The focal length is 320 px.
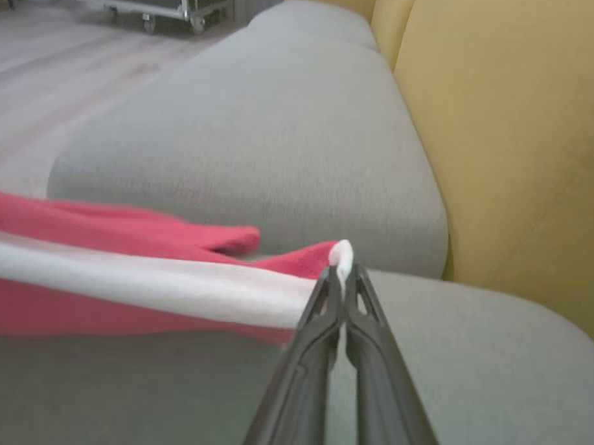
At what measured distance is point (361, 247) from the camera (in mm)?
433

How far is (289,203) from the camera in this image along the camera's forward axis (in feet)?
1.405

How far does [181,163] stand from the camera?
43.9 centimetres

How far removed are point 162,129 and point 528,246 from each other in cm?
50.8

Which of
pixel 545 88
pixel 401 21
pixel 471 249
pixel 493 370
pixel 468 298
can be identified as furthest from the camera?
pixel 401 21

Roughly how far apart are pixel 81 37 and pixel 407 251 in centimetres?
230.8

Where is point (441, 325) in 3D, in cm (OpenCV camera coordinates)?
(12.0, 8.6, 24.8)

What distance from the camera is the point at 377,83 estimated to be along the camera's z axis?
2.817ft

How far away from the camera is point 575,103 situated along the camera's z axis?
297mm

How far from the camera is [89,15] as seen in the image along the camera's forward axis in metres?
2.397

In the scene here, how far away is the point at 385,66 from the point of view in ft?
3.456

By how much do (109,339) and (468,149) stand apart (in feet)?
1.683

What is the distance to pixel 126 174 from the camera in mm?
435

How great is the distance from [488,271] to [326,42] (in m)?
0.981

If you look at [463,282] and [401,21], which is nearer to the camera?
[463,282]

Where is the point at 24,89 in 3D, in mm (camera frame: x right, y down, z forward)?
(-1043, -509, 1371)

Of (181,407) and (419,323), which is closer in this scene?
(181,407)

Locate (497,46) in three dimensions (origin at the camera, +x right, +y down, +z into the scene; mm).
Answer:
(304, -270, 469)

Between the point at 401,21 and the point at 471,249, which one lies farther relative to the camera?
the point at 401,21

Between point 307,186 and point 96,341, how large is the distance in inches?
11.69

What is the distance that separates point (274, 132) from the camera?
0.507m

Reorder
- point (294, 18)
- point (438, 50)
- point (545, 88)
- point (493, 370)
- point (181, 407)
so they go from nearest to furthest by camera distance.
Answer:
point (181, 407), point (493, 370), point (545, 88), point (438, 50), point (294, 18)

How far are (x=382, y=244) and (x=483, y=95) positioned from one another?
28.9cm
